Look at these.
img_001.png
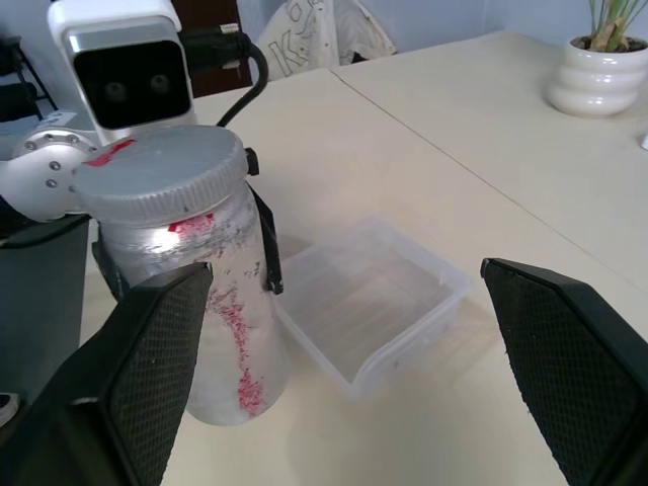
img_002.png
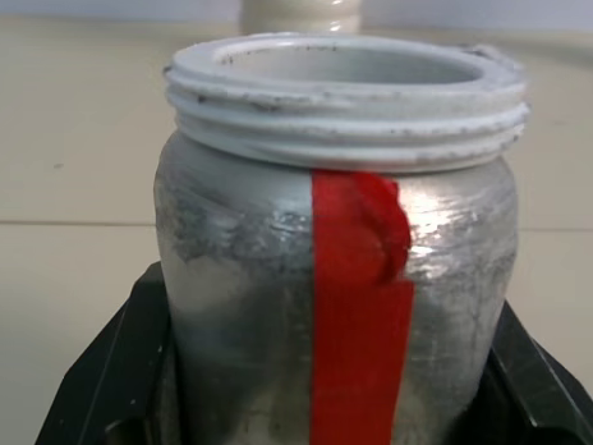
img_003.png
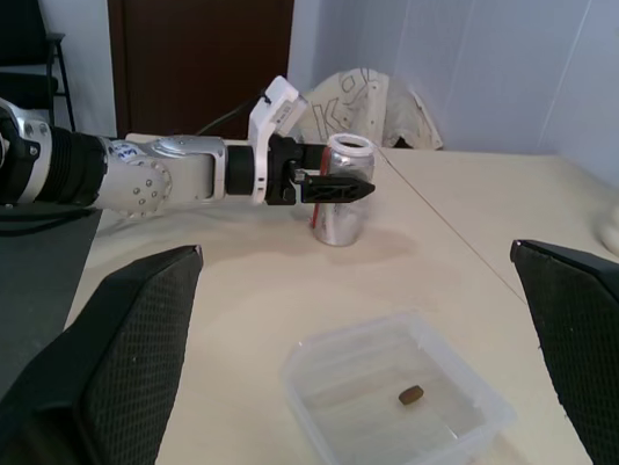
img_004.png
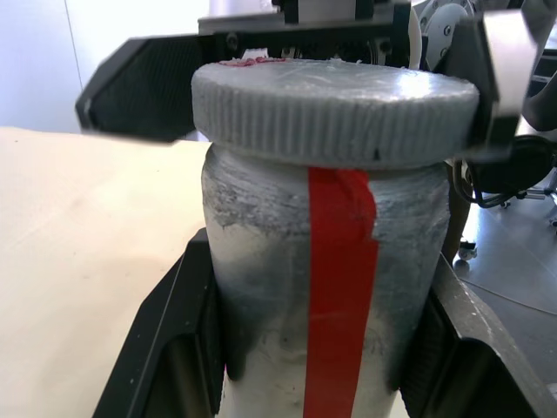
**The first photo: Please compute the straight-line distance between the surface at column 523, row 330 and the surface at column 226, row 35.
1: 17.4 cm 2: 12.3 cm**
1: 17.4 cm

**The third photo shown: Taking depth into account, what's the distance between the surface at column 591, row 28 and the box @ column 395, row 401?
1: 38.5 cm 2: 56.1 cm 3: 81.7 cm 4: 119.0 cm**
3: 81.7 cm

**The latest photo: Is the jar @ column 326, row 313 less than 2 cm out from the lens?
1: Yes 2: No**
2: No

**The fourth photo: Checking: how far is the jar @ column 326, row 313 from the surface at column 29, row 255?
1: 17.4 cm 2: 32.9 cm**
2: 32.9 cm

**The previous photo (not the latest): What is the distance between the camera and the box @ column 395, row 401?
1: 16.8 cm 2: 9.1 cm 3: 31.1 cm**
3: 31.1 cm

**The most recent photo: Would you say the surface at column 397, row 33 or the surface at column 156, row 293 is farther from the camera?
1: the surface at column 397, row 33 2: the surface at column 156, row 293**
1: the surface at column 397, row 33

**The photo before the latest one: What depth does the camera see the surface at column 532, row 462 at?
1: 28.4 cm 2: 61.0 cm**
1: 28.4 cm

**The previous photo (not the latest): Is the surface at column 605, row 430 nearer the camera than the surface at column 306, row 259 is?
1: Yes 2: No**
1: Yes

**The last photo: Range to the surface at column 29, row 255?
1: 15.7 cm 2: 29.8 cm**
2: 29.8 cm

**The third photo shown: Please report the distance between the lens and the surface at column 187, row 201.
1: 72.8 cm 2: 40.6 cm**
2: 40.6 cm

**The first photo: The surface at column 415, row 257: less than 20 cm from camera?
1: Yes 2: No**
2: No

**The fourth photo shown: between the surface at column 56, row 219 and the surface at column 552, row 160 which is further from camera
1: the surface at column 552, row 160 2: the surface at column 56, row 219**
2: the surface at column 56, row 219

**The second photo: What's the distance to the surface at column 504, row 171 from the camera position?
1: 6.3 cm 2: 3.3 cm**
1: 6.3 cm

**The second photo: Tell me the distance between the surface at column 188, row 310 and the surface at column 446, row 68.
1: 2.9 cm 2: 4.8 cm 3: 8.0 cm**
2: 4.8 cm

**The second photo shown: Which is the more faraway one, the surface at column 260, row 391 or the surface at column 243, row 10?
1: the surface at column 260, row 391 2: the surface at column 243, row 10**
2: the surface at column 243, row 10

